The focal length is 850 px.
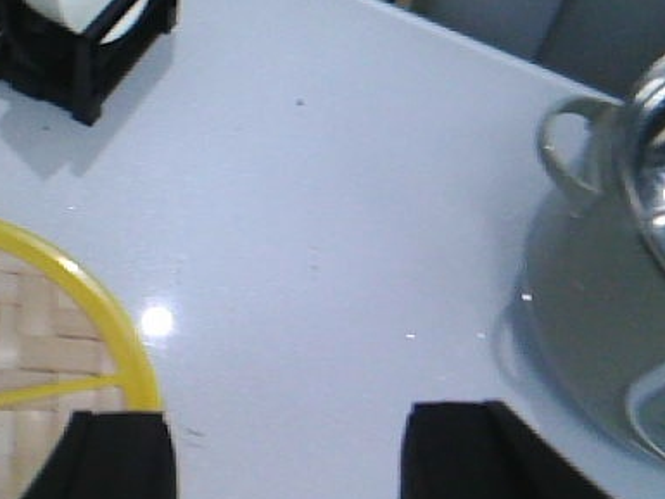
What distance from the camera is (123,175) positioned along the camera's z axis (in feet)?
1.806

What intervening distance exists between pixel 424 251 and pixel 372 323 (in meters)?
0.070

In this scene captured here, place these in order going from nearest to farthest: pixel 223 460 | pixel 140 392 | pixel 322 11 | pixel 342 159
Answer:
pixel 140 392, pixel 223 460, pixel 342 159, pixel 322 11

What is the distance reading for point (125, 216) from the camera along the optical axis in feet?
1.751

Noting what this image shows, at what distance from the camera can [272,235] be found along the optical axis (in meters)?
0.550

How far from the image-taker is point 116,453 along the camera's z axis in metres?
0.101

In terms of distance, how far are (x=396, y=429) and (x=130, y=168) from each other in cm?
23.9

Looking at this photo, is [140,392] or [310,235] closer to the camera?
[140,392]

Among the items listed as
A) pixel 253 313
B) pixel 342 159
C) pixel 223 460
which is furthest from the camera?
pixel 342 159

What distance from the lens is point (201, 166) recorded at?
567mm

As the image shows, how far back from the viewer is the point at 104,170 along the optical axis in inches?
21.61

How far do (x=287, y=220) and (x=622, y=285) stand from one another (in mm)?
214

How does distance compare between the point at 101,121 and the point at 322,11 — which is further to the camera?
the point at 322,11

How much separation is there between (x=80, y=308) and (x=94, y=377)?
3.1cm

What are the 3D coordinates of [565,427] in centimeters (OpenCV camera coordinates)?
(13.9, 10.6, 52.4)

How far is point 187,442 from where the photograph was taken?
465mm

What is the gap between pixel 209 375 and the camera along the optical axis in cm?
48.9

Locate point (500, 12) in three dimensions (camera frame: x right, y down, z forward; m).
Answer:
(0.147, -0.209, 0.764)

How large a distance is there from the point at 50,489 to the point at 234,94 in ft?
1.755

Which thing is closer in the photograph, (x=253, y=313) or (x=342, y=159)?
(x=253, y=313)

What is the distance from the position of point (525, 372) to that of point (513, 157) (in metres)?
0.171

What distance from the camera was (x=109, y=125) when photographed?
0.569 metres

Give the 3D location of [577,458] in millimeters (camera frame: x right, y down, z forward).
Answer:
(143, 122, 514)
